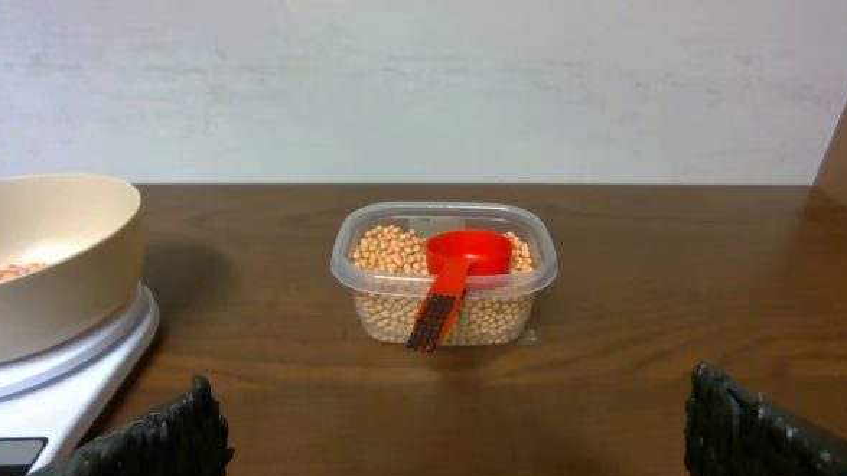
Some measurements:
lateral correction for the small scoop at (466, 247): right
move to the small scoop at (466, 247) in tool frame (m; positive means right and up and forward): (0.02, -0.07, 0.26)
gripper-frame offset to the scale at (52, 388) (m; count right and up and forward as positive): (-0.23, -0.11, 0.14)
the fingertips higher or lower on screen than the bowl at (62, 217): lower
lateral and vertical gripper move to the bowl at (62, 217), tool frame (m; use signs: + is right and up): (-0.29, -0.05)
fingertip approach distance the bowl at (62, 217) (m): 0.26
